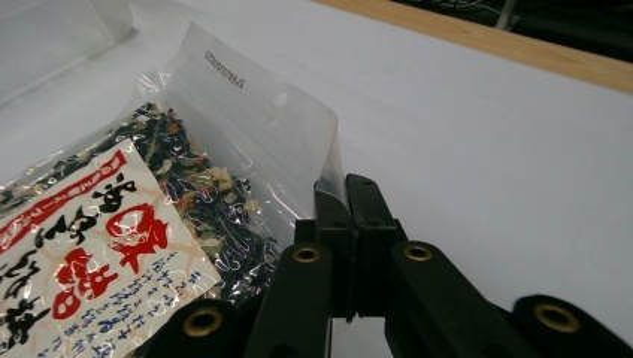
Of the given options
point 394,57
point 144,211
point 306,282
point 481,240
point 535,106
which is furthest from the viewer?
point 394,57

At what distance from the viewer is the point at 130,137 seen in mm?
164

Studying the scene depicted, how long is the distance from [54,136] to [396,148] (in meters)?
0.232

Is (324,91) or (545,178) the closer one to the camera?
(545,178)

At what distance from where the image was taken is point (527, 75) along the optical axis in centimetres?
22.2

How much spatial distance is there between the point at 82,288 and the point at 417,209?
15.1 centimetres

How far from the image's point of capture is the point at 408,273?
2.49 inches

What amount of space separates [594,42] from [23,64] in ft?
5.842

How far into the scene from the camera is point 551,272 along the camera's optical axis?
14.2cm

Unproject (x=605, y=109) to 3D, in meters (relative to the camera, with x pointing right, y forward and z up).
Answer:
(0.178, 0.198, 0.043)

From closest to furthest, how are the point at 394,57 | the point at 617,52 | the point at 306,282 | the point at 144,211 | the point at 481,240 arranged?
the point at 306,282
the point at 144,211
the point at 481,240
the point at 394,57
the point at 617,52

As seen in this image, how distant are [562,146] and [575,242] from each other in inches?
2.45

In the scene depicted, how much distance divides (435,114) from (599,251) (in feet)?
0.362

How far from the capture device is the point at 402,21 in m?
0.301

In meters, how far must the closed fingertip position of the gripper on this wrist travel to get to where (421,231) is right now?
0.067

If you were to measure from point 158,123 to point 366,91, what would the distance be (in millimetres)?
135

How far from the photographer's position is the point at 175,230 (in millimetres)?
103

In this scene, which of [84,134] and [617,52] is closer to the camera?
[84,134]

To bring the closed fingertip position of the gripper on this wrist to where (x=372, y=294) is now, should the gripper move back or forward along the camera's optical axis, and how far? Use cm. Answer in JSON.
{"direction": "back", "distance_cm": 3.5}

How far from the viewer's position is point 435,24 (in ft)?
0.980

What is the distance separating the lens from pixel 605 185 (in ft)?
0.545

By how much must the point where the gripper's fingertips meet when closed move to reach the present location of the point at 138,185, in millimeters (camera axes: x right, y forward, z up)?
(-81, 18, 6)

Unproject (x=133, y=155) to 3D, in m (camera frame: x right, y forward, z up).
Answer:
(-0.084, 0.149, 0.011)

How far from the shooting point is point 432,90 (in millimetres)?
222

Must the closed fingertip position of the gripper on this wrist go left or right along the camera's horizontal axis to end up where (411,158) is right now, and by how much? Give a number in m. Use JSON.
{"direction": "right", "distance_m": 0.047}

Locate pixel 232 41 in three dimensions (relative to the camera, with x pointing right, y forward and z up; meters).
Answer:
(-0.072, 0.281, 0.121)
